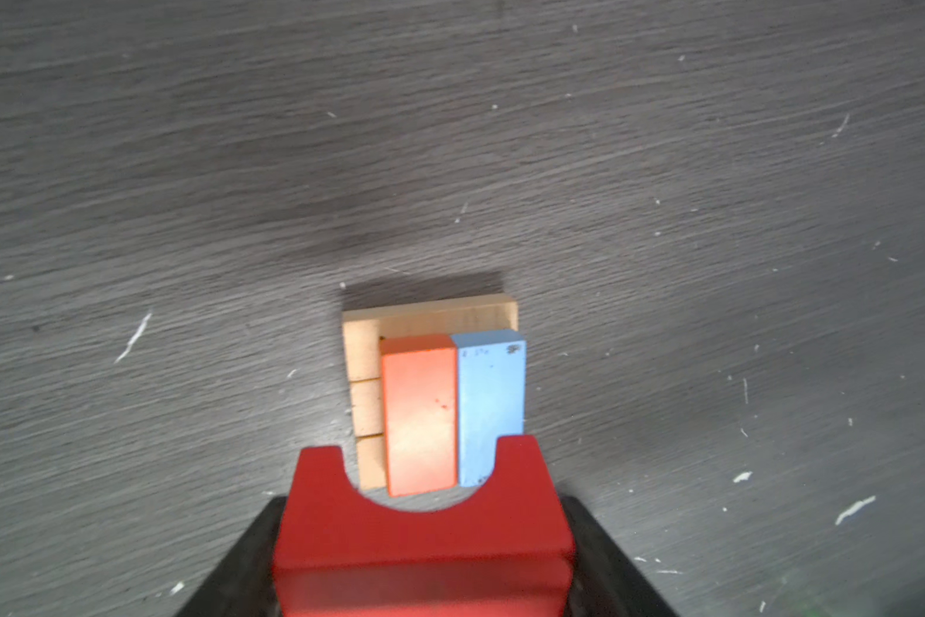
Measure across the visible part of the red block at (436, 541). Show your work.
True span ~ 5.3 cm
Opposite edges: (274, 551), (571, 534)
Span in pixels = sqrt((571 - 274)**2 + (551 - 534)**2) = 297 px
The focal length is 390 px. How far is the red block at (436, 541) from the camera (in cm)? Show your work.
Distance = focal length * true span / span in pixels = 390 * 5.3 / 297 = 7.0 cm
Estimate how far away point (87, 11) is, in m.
0.132
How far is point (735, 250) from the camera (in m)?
0.205
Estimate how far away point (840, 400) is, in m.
0.245
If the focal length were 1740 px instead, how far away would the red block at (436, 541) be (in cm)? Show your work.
Distance = focal length * true span / span in pixels = 1740 * 5.3 / 297 = 31.1 cm
